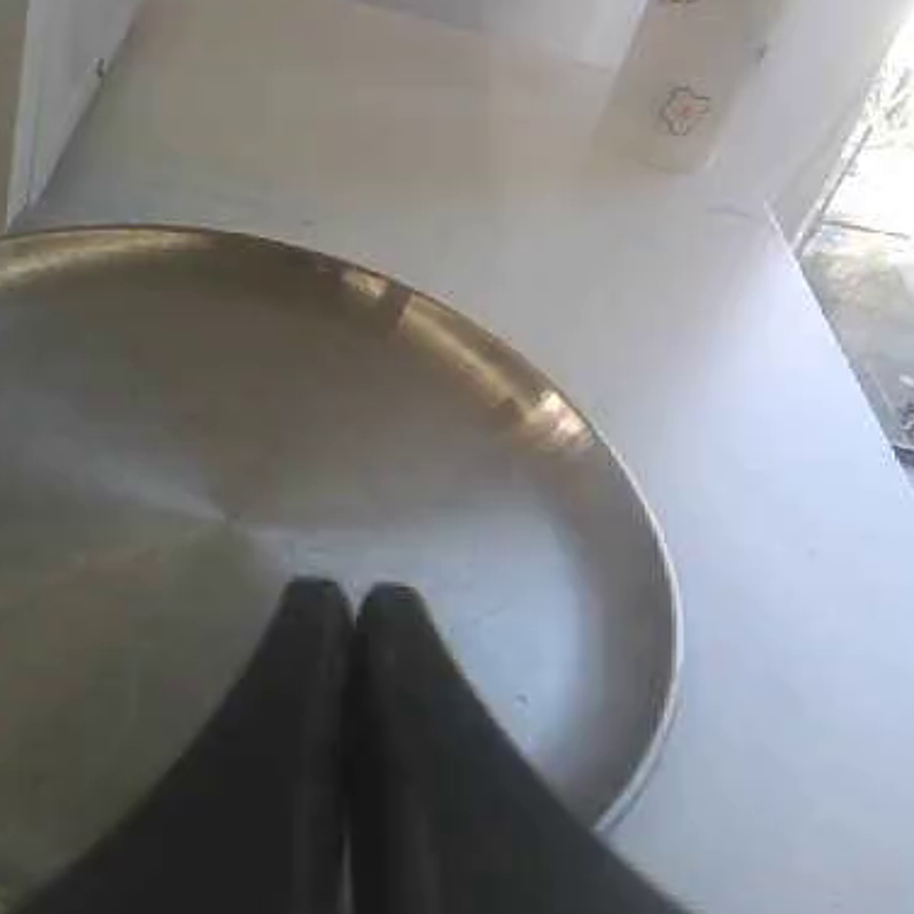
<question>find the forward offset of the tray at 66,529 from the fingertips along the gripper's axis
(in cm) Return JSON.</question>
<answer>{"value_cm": 20.0}</answer>
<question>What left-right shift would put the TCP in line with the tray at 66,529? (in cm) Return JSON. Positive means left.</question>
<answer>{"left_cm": 7.8}</answer>
